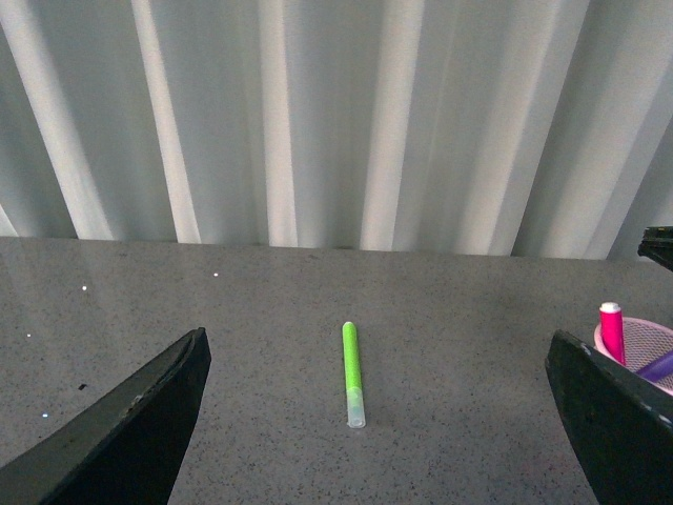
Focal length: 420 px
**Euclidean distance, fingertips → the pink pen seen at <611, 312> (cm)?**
35.4 centimeters.

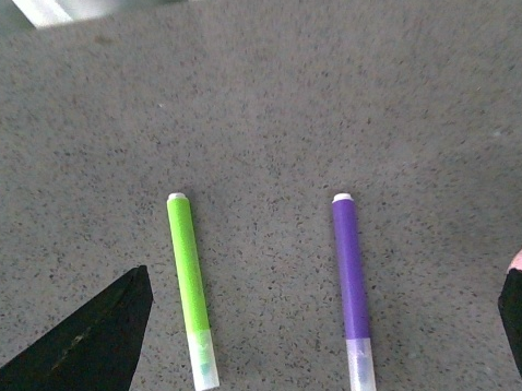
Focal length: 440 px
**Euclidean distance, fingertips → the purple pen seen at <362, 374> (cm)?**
20.0 centimeters.

